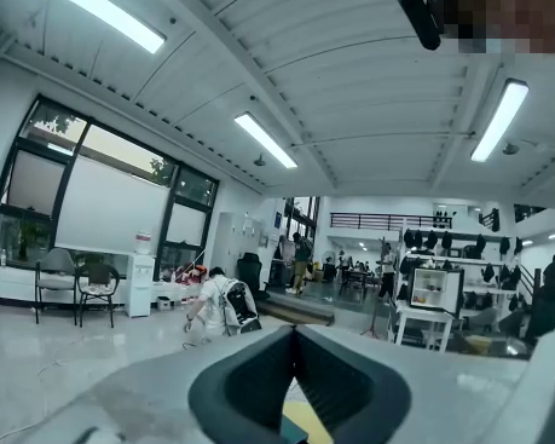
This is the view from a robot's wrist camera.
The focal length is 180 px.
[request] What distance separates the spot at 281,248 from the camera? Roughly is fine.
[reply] Its depth is about 5.0 m.
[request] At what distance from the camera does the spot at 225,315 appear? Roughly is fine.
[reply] The camera is 1.6 m from the spot at 225,315.
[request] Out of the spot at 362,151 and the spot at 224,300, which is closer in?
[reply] The spot at 224,300 is closest.
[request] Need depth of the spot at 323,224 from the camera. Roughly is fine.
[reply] It's about 5.3 m away.
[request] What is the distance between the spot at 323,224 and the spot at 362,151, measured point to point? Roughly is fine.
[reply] 3.1 m or so.
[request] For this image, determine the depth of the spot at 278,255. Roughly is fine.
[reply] It's roughly 4.9 m from the lens.
